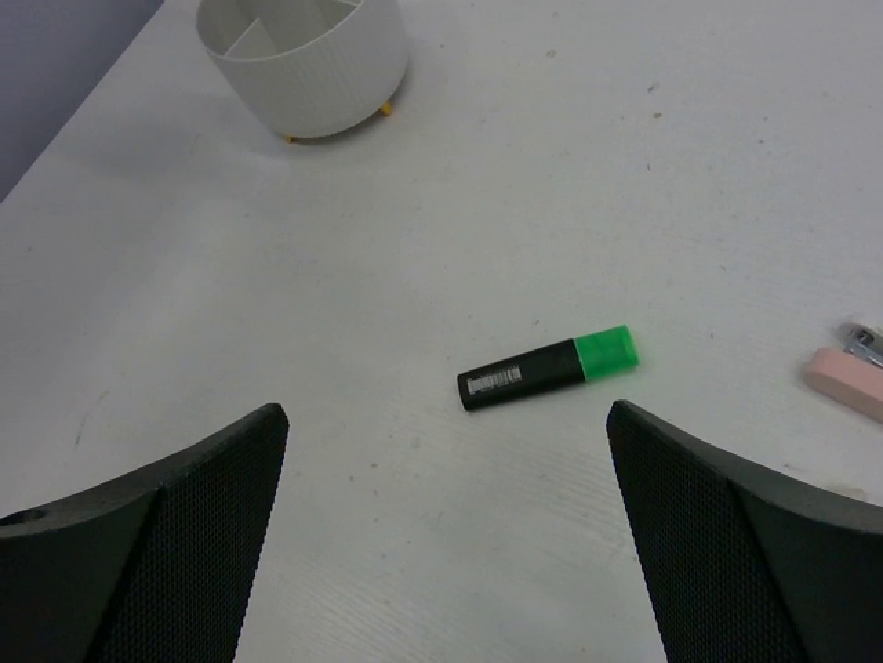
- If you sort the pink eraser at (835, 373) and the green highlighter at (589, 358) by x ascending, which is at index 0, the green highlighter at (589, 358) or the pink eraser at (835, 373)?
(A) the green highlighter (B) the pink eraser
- (A) the green highlighter
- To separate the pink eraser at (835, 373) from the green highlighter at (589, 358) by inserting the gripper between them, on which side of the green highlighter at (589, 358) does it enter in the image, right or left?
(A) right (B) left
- (A) right
